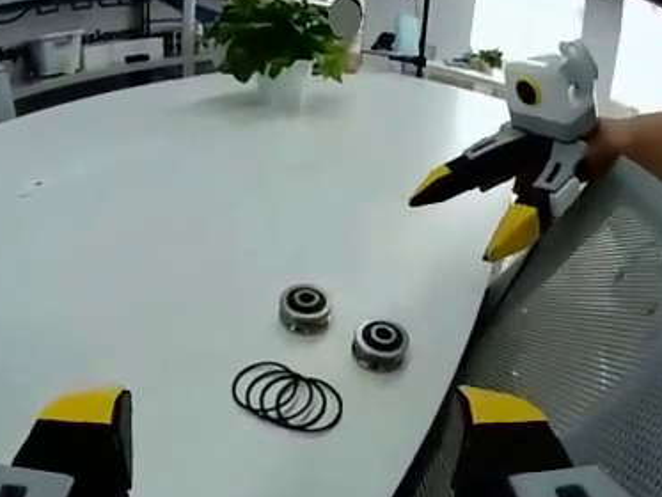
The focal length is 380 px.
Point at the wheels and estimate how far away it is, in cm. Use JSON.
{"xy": [306, 309], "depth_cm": 28.7}
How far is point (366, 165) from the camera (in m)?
0.612
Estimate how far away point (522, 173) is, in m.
0.306
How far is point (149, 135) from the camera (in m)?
0.684
